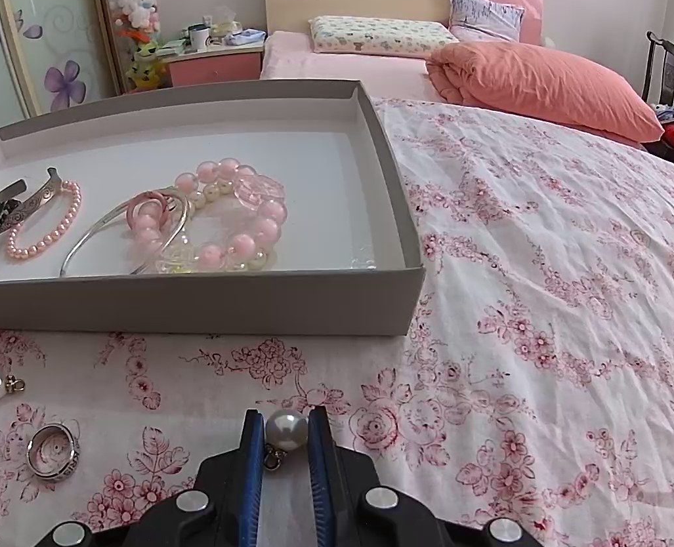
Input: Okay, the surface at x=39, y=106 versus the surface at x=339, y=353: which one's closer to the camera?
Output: surface at x=339, y=353
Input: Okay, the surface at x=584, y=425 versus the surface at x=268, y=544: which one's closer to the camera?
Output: surface at x=268, y=544
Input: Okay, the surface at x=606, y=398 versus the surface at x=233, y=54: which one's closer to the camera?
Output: surface at x=606, y=398
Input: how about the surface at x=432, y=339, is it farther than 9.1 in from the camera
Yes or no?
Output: No.
